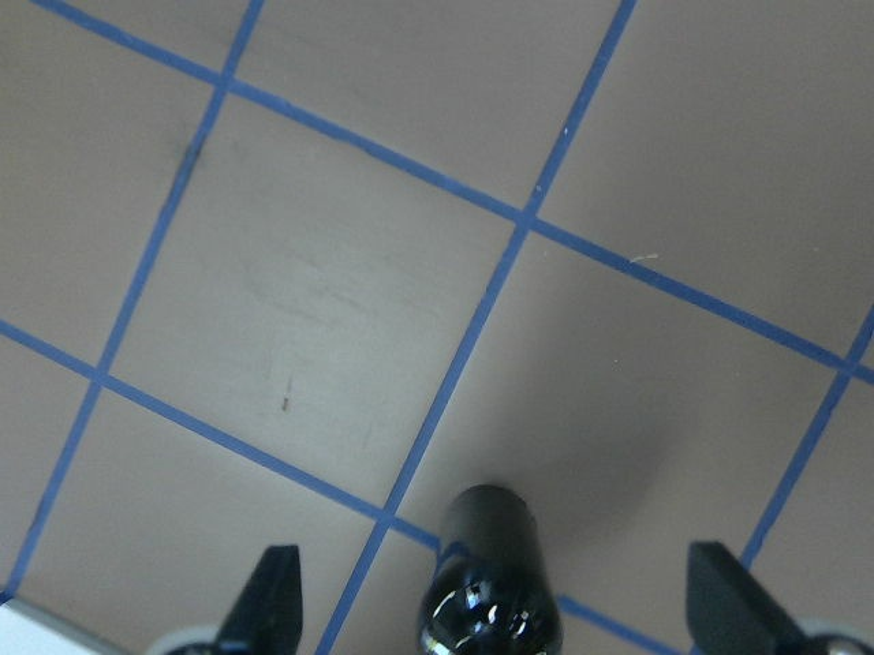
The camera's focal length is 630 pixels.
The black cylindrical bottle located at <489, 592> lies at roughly 30.5 centimetres from the camera.
